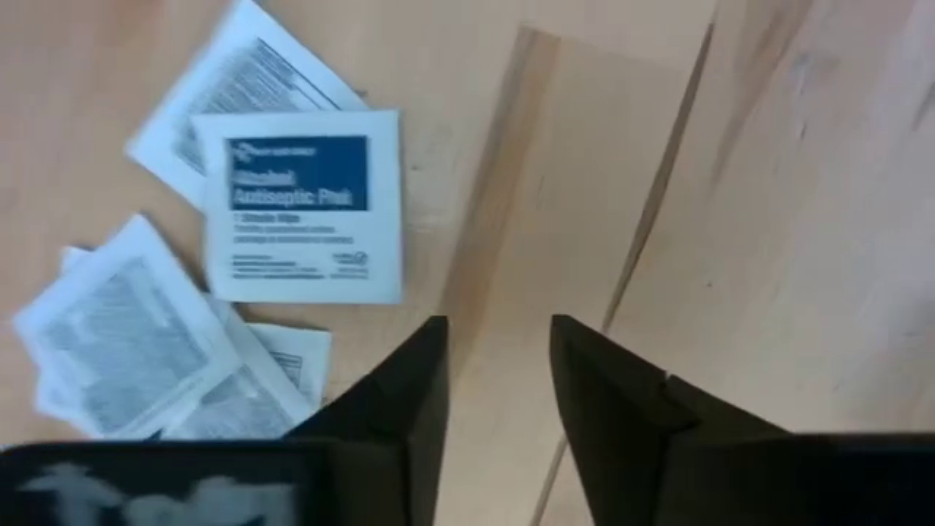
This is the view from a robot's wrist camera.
Is the white printed packet seen at column 119, row 329 found to the left or right of the square white-blue alcohol wipe packet seen at column 303, row 221 in this wrist-cam image? Format: JSON
Answer:
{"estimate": "left"}
Avoiding the square white-blue alcohol wipe packet seen at column 303, row 221: gripper up or down in frame? Format: JSON
Answer:
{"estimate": "down"}
In this photo, which way must the white printed packet seen at column 119, row 329 travel vertically to reach the square white-blue alcohol wipe packet seen at column 303, row 221: up or down? Format: JSON
Answer:
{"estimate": "up"}
